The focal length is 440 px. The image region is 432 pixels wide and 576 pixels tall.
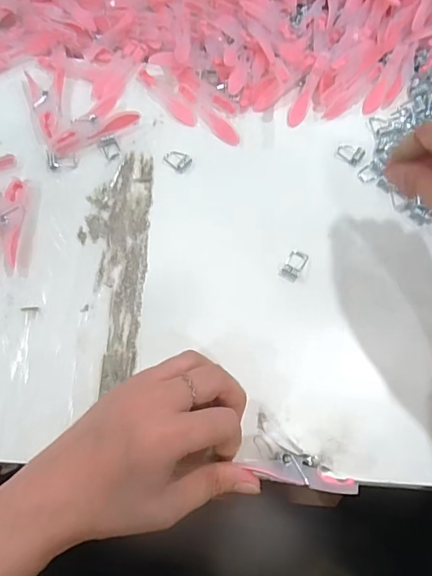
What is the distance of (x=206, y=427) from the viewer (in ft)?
0.774

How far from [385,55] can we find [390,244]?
195 mm

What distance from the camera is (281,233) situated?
352 mm

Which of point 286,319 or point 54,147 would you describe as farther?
point 54,147

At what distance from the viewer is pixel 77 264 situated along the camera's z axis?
33.5 centimetres

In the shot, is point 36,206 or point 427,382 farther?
point 36,206

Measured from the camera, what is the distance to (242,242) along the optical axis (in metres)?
0.347

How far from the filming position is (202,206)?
0.362 m

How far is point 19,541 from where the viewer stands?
22.2 cm

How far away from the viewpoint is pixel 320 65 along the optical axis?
404 millimetres

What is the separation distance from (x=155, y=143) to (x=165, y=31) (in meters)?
0.135

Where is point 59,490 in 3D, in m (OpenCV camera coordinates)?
(-0.081, 0.105, 0.230)

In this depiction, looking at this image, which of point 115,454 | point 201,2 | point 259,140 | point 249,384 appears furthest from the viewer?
point 201,2

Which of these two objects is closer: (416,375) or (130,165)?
(416,375)

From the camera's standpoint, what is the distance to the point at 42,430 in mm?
286

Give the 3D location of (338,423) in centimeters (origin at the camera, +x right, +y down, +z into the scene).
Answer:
(8.0, 8.9, 29.1)

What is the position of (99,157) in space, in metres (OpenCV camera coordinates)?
(-0.099, -0.111, 0.377)

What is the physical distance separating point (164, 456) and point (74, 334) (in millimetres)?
127

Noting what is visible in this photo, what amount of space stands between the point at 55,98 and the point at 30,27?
11.9cm

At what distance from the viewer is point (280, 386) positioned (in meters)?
0.300

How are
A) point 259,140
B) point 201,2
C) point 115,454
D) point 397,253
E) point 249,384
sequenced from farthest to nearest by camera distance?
point 201,2
point 259,140
point 397,253
point 249,384
point 115,454

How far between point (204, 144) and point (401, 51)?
211mm

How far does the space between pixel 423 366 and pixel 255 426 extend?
12.6 centimetres
